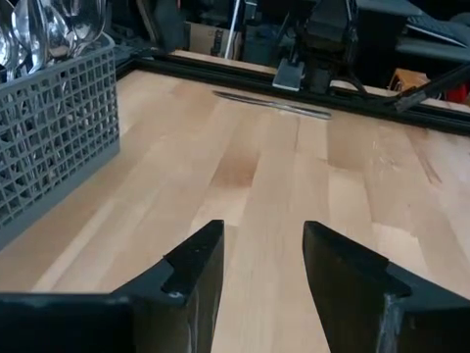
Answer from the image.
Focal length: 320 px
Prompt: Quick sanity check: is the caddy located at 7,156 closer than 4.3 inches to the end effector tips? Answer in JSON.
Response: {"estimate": false}

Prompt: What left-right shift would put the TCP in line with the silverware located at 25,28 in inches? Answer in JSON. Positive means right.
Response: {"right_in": -7.1}

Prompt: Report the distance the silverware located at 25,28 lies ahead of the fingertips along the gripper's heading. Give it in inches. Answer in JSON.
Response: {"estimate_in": 7.8}

